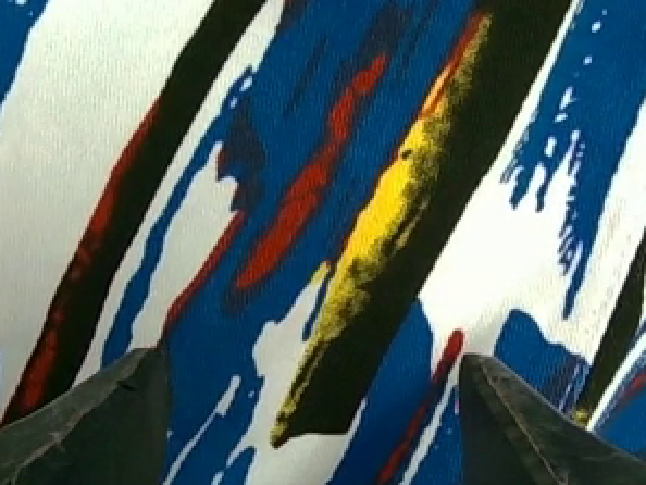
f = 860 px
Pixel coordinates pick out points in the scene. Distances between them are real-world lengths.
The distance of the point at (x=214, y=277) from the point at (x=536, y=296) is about 7.6 centimeters.
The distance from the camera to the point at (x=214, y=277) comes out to 18.7 centimeters.
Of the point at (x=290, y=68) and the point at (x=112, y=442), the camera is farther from the point at (x=290, y=68).
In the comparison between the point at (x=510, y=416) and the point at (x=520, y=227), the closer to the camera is the point at (x=510, y=416).
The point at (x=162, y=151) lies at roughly 18.0 centimeters from the camera.
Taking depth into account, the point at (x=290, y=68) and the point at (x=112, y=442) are 9.5 centimeters apart.
